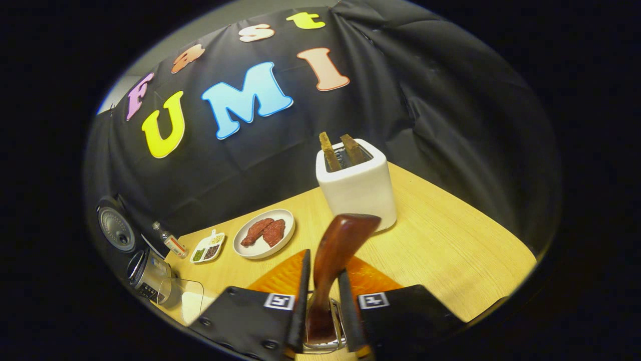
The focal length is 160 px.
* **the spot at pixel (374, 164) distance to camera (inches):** 9.3
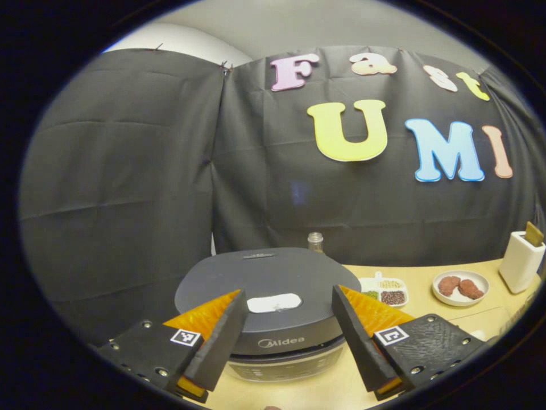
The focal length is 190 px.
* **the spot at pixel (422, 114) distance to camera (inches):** 19.3
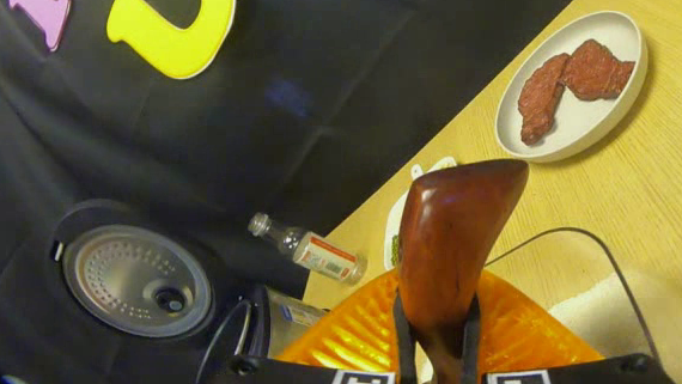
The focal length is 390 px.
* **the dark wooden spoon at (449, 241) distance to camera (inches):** 3.6
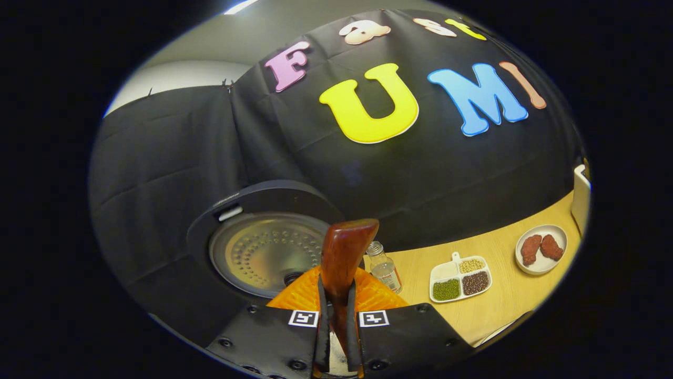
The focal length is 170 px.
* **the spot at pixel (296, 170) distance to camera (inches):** 25.7
